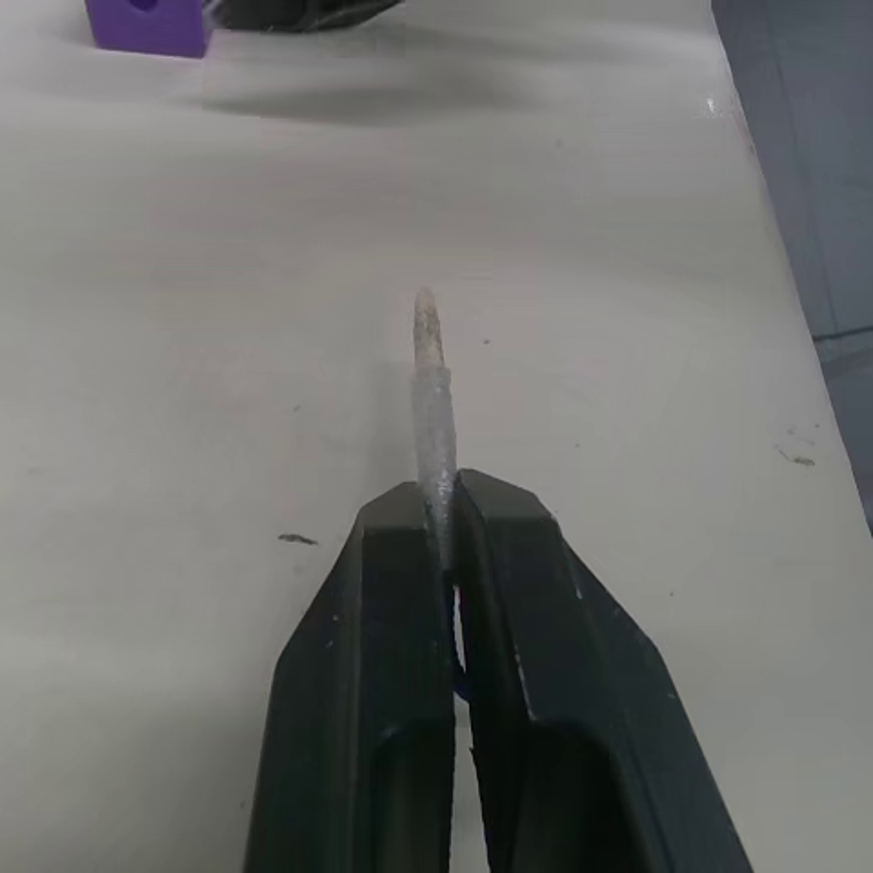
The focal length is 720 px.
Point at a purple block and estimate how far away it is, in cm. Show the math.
Location: (128, 26)
Endpoints: (93, 29), (210, 29)
Size in the image = 210 - 93 = 117 px
Actual size: about 3.0 cm
Distance = focal length * actual size / size in the image = 720 * 3.0 / 117 = 18.5 cm
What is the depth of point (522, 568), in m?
0.071
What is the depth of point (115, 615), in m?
0.108
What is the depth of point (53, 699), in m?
0.101
